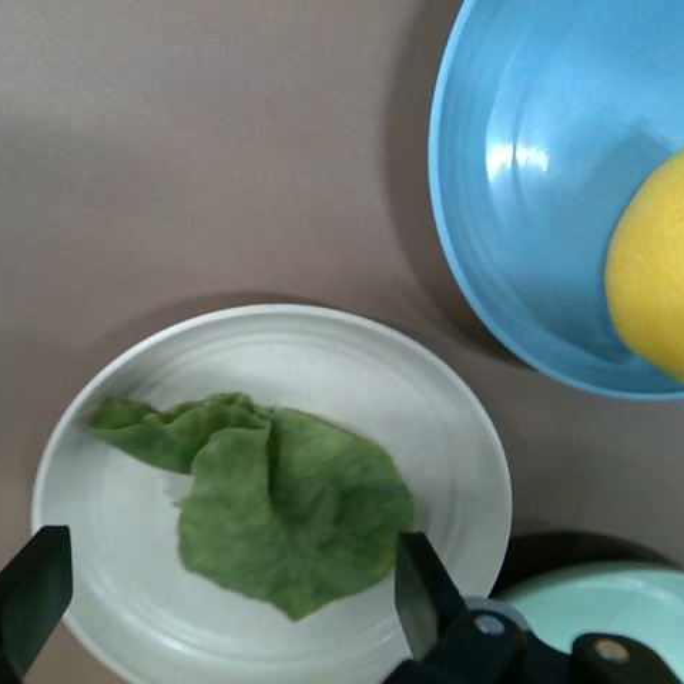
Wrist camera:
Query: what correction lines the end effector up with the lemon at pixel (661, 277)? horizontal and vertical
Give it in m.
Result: Needs 0.143 meters right and 0.084 meters up to point at the lemon at pixel (661, 277).
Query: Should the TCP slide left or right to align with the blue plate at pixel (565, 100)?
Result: Right.
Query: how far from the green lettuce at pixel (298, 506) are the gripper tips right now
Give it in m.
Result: About 0.079 meters.
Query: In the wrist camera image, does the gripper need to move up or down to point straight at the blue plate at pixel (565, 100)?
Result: The gripper should go up.
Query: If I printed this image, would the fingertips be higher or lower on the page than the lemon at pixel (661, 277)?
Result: The fingertips are lower in the image.
